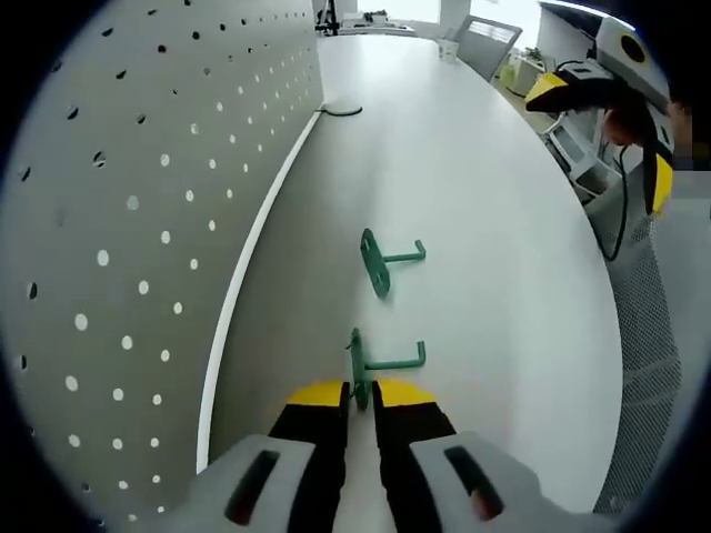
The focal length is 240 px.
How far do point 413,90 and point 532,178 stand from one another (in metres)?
0.258

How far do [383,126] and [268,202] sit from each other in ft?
0.561

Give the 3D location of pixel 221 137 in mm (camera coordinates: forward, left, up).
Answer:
(106, 82, 80)

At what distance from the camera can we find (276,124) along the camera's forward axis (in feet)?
0.549

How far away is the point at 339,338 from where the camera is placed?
136 mm

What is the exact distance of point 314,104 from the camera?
0.806 feet

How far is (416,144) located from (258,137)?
0.163 m

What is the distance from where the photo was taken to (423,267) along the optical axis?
156mm

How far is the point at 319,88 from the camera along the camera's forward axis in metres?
0.245

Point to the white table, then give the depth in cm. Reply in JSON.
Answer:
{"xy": [500, 255], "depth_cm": 15.8}

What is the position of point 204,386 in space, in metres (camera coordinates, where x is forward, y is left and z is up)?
(0.114, 0.099, -0.074)

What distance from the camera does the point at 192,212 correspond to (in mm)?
99

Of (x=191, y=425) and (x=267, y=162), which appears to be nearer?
(x=191, y=425)

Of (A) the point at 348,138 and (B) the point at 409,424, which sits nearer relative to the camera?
(B) the point at 409,424

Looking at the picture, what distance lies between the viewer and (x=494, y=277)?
0.491 ft

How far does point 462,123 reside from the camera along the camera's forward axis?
254 millimetres

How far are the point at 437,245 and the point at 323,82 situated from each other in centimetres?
41.5

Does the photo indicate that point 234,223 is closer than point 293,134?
Yes

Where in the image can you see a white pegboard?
(133, 200)
